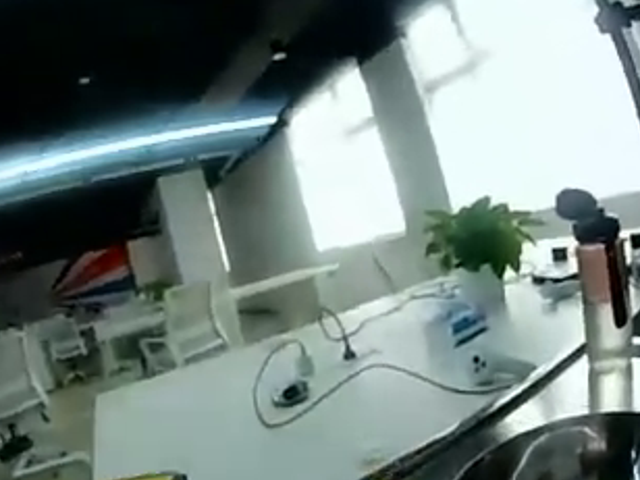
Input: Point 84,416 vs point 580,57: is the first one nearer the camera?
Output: no
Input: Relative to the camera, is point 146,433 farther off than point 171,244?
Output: no
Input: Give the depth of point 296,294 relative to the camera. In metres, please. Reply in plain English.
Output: 4.53 metres or so.
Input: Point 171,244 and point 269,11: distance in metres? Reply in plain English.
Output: It's about 3.07 metres.
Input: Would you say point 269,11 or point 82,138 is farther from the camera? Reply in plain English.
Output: Point 82,138 is further away.
